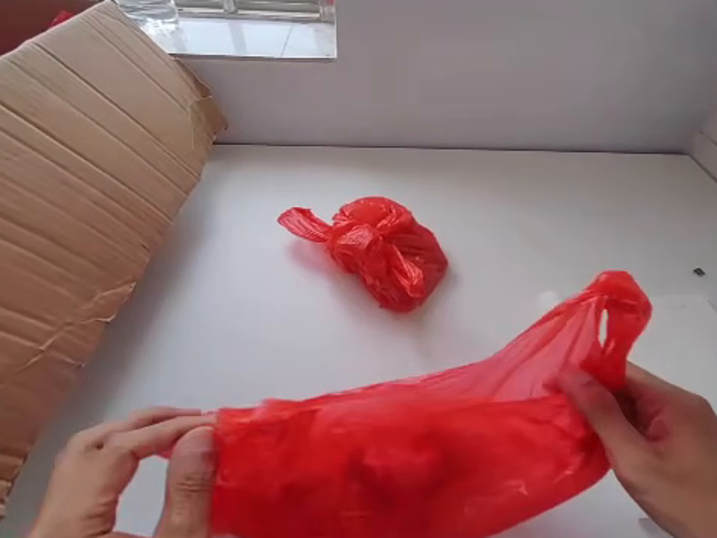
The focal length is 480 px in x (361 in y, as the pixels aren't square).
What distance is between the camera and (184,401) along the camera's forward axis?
521 mm

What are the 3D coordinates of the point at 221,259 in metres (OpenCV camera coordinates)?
(-0.148, -0.016, 0.544)

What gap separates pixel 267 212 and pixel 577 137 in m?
0.446

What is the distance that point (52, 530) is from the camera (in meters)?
0.220

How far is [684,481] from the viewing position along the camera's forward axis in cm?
22.9

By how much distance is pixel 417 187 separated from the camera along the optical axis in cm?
58.3

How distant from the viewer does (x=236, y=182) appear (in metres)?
0.588

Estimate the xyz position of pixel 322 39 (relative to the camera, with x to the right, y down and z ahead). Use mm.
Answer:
(-48, -386, 567)

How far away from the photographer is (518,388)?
0.293 m

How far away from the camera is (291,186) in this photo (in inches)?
23.17

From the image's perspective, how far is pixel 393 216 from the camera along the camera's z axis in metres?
0.474

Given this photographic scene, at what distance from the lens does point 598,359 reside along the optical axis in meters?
0.276

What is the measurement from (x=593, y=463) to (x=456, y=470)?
0.298 feet

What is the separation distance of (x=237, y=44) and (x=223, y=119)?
0.681 ft

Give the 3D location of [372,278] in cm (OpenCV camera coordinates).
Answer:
(1.3, 0.9, 42.4)

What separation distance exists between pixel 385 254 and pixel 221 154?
12.97 inches
